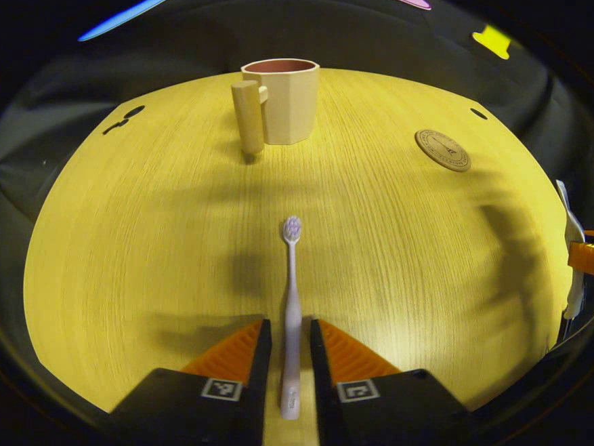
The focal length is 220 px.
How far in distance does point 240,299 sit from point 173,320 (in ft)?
0.20

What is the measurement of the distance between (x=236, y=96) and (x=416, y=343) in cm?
26.7

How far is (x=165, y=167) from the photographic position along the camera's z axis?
0.22m

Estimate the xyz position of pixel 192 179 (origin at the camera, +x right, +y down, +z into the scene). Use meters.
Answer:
(-0.109, -0.053, 0.205)

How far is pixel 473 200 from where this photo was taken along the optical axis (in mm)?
202

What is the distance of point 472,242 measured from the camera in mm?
173

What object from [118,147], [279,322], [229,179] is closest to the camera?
[279,322]

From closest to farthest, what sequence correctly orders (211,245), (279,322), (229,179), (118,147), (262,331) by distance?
(262,331), (279,322), (211,245), (229,179), (118,147)

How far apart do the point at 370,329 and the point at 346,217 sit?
10.7 centimetres

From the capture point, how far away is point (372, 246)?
0.17m

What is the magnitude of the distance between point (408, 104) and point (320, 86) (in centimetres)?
17.0

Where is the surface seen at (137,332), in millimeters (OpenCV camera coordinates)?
(-135, 103, 123)

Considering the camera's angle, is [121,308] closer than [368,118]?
Yes

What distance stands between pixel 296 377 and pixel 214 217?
0.16m

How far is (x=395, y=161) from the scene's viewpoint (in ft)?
0.74

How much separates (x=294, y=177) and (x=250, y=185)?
4.4 cm

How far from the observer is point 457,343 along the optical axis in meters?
0.12

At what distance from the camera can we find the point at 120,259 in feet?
0.51

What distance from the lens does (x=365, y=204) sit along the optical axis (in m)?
0.19

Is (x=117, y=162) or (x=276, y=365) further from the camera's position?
(x=117, y=162)

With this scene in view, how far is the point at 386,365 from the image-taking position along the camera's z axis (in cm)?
7.7

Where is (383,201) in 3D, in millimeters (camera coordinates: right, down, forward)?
(82, -24, 194)

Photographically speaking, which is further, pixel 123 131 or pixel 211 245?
pixel 123 131
